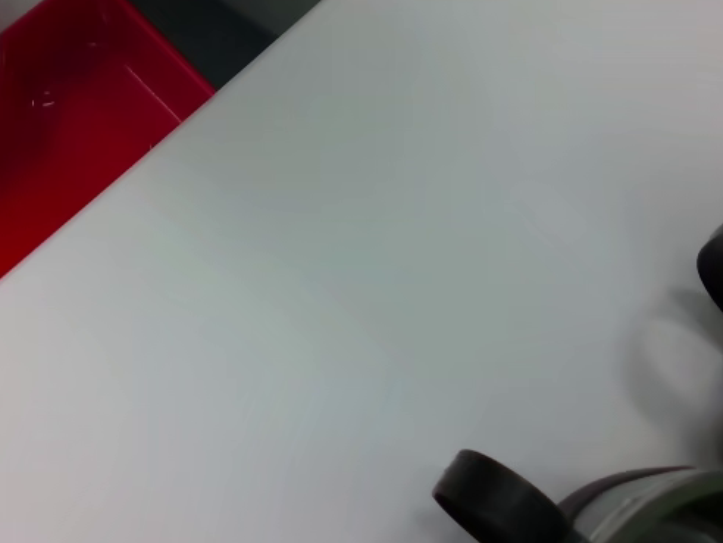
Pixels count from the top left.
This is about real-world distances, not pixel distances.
1. Give an estimate of the distance between the spot at pixel (344, 396) and the spot at pixel (562, 536).
57 millimeters
2. Distance of the spot at pixel (197, 155) from the lens?
211 millimeters
3. Give me the range from the camera to the spot at pixel (422, 504).
200 millimeters
4. Depth check: which is nearer the camera, the spot at pixel (504, 268) or the spot at pixel (562, 536)?
the spot at pixel (562, 536)
5. the depth at the spot at pixel (291, 290)?
207 millimeters
6. Find the depth of the spot at pixel (344, 396).
203 millimeters
